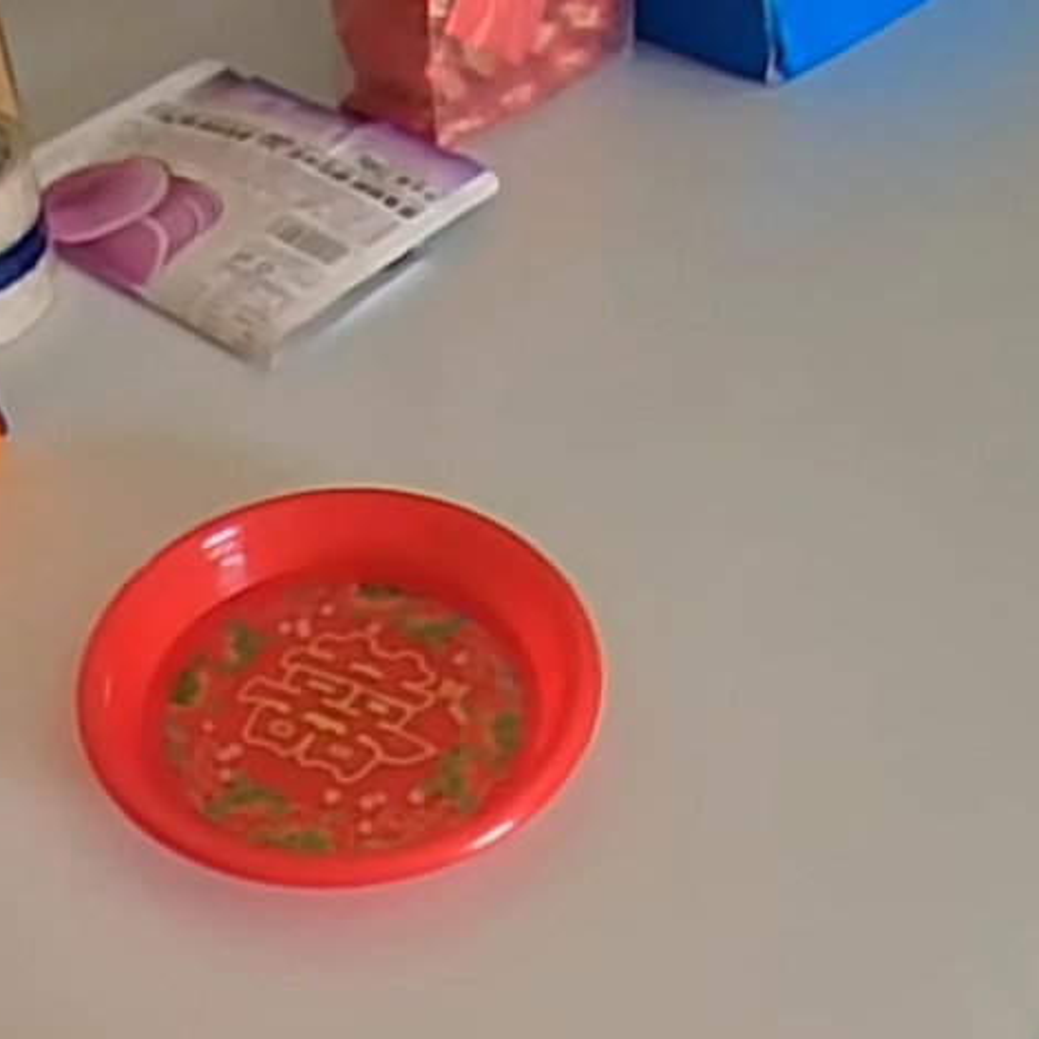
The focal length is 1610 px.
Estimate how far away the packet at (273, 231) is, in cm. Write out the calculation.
Opposite edges: (34, 153), (497, 188)
Actual size ≈ 19.0 cm
Size in the image = √((497 − 34)² + (188 − 153)²) = 464 px
Depth = focal length × actual size / size in the image = 1610 × 19.0 / 464 = 65.9 cm
